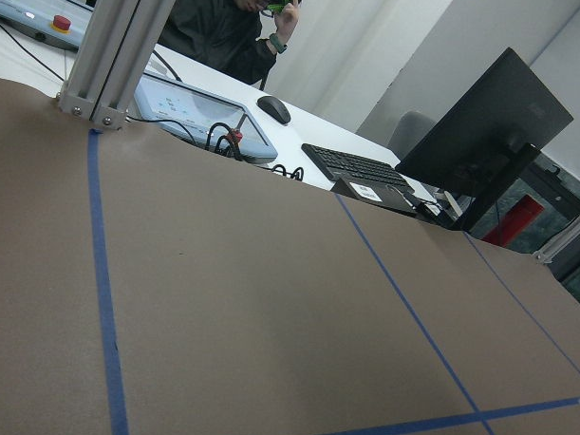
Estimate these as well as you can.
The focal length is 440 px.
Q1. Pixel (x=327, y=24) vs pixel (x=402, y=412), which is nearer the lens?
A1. pixel (x=402, y=412)

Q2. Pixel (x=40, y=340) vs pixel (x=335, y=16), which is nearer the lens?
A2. pixel (x=40, y=340)

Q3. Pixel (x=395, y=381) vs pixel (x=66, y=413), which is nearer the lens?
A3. pixel (x=66, y=413)

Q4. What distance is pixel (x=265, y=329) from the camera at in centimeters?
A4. 39.9

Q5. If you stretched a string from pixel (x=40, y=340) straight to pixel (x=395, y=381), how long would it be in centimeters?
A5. 32.7

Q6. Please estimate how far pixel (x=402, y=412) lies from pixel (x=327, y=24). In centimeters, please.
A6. 250.8

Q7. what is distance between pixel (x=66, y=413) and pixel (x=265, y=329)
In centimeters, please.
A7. 18.1

